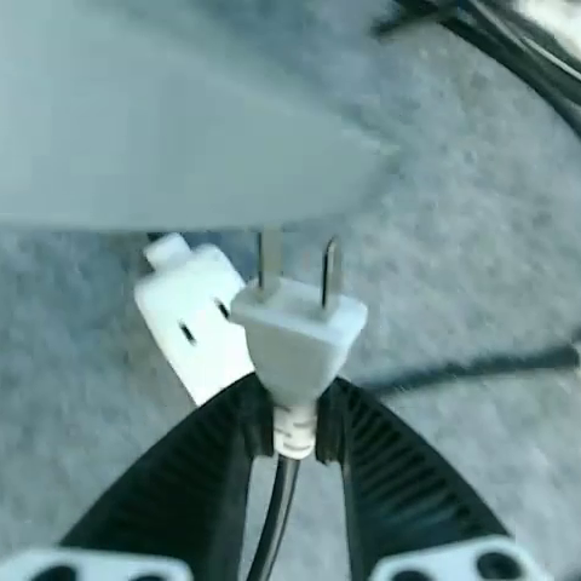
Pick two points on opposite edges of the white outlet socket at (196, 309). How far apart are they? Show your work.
True size ~ 3.0 cm
Edges: (153, 338), (243, 280)
Apparent size = sqrt((243 - 153)**2 + (338 - 280)**2) = 107 px
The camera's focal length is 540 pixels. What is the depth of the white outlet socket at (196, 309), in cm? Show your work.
Distance = focal length * true size / apparent size = 540 * 3.0 / 107 = 15.1 cm
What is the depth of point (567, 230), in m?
0.193
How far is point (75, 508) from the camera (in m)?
0.171
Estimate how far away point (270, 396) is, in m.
0.119
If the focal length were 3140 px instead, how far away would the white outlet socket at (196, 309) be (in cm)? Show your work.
Distance = focal length * true size / apparent size = 3140 * 3.0 / 107 = 88.0 cm
